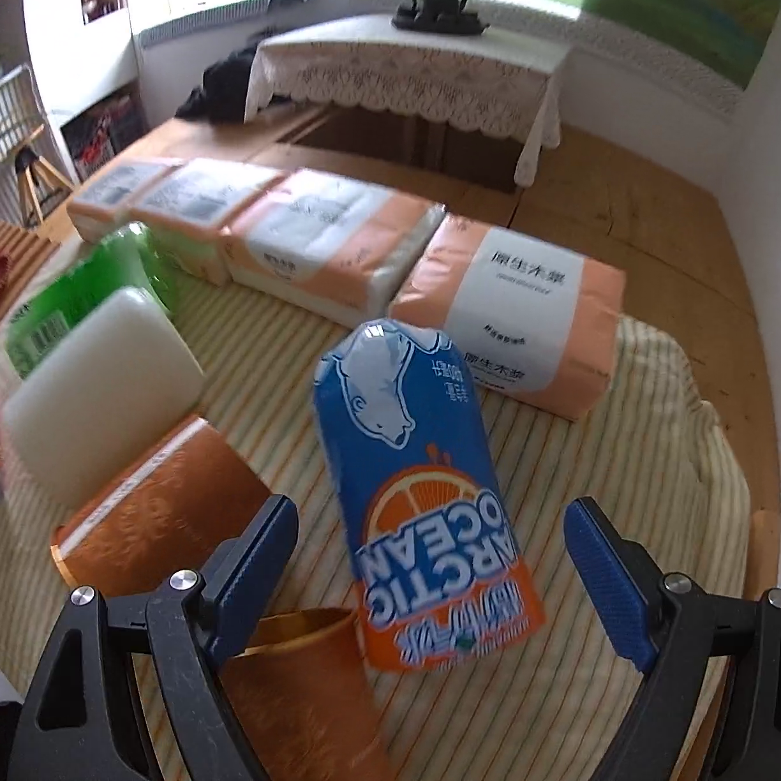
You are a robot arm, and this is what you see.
<question>Does the tissue packs at (511,316) lie farther from the camera than the blue-orange cup at (428,501), or closer to it?</question>
<answer>farther</answer>
<question>Would the tissue packs at (511,316) have to shift to the right or to the left to be centred horizontally in the shot?</question>
<answer>left</answer>
<question>Is the blue-orange cup at (428,501) narrow enough for the robot's fingers, which open to 14 cm?</question>
<answer>yes</answer>
<question>With respect to the picture, does the tissue packs at (511,316) head down or up to reach the blue-orange cup at (428,501)?</question>
<answer>down</answer>
